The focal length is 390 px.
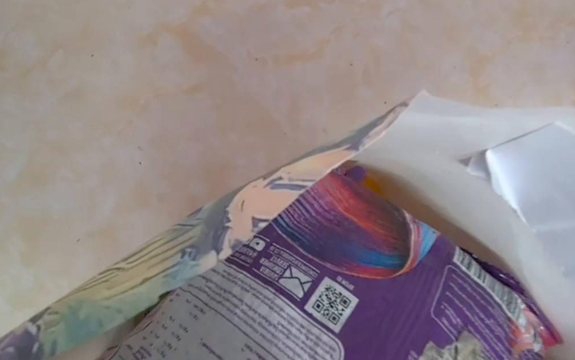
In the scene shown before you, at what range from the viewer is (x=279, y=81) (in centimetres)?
36.6

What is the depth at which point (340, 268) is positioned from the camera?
0.384ft

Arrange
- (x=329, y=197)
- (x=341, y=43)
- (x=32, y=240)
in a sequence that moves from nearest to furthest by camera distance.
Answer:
(x=329, y=197)
(x=32, y=240)
(x=341, y=43)

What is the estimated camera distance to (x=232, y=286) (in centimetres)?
11.2

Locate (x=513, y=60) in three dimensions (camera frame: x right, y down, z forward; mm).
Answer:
(221, -107, 378)

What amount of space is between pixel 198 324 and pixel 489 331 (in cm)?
9.5

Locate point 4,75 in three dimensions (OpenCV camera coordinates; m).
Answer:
(-0.247, -0.083, 0.358)

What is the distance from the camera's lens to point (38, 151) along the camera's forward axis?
34.5cm

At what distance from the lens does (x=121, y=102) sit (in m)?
0.36

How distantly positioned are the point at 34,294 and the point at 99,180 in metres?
0.10

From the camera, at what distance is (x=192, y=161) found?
348 mm

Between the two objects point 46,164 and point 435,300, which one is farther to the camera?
point 46,164

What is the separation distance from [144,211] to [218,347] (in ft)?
0.85

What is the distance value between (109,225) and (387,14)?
0.31 metres

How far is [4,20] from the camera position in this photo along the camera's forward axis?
0.37m

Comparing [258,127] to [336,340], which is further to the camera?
[258,127]

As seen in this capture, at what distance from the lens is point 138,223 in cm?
33.6

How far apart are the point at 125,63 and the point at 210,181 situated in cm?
12.7

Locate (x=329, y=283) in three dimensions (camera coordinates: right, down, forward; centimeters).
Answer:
(1.3, 2.9, 11.4)

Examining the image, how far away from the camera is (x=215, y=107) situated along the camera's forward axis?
0.36 meters

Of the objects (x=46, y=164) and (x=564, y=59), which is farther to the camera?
(x=564, y=59)

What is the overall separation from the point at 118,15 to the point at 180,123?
0.11m

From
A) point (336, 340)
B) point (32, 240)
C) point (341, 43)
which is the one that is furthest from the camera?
point (341, 43)
